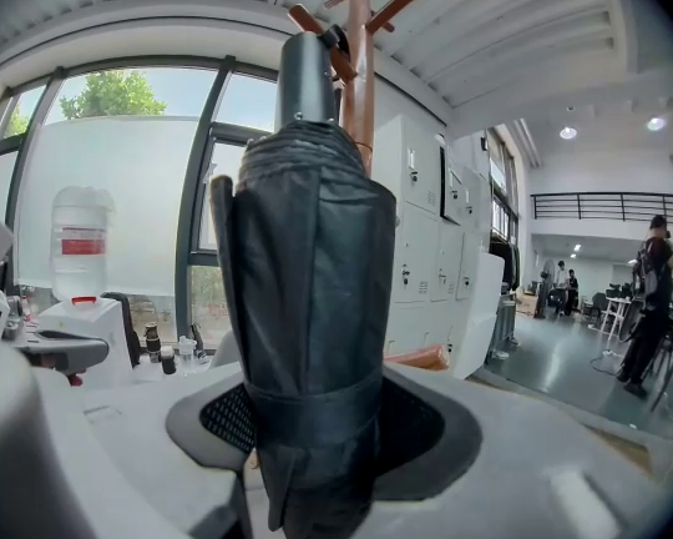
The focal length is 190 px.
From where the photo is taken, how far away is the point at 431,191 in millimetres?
871

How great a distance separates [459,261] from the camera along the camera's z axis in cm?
104.7

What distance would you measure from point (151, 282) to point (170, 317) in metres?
0.257

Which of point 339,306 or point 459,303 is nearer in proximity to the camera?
point 339,306

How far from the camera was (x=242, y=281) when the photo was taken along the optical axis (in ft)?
0.202

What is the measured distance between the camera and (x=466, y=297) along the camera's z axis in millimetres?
1150

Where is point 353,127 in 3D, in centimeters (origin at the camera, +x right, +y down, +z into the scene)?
(1.6, -12.4, 14.3)

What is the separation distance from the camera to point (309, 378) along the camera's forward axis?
2.40 inches

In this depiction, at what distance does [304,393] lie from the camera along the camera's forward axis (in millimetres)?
61

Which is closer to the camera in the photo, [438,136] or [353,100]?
[353,100]

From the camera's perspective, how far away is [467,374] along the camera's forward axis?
4.317ft

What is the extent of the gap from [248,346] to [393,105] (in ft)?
6.245

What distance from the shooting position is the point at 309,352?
0.198 ft

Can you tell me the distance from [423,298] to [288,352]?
972mm

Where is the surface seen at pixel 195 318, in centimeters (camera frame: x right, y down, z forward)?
(-94.0, 33.2, 104.6)

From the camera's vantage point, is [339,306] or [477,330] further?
[477,330]

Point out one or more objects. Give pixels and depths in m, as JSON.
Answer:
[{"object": "folded umbrella", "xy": [309, 278], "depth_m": 0.058}]

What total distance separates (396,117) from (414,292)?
854 mm
